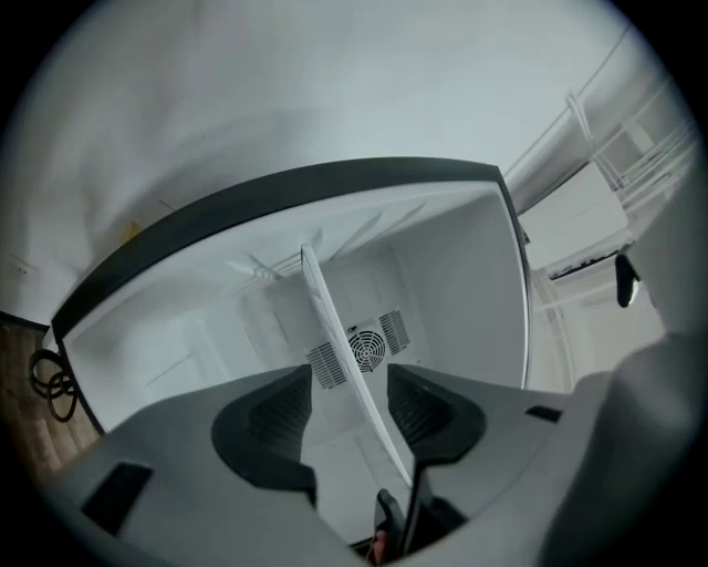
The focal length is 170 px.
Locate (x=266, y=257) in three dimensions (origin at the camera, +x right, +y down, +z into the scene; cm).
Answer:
(-6.0, -1.9, 10.8)

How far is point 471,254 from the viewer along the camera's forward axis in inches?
7.00

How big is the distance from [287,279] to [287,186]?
20.4 centimetres

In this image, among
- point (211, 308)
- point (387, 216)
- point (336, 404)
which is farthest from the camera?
point (336, 404)

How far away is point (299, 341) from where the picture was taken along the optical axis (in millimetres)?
264

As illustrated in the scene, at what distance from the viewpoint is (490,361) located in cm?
19.2

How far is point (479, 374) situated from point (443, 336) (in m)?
0.09

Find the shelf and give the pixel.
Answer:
(331, 331)

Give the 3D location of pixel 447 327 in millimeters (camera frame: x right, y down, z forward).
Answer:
(164, 75, 260)

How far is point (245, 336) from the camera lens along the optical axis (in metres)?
0.24

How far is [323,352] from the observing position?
27.8cm

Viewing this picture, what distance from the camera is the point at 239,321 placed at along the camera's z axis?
23.5 centimetres

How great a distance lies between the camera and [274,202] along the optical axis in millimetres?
67

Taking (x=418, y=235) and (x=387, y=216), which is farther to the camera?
(x=418, y=235)

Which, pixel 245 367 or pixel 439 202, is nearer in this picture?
pixel 439 202

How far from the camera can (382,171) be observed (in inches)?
3.32

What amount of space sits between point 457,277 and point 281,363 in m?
0.31

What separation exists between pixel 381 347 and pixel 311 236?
26.2 cm
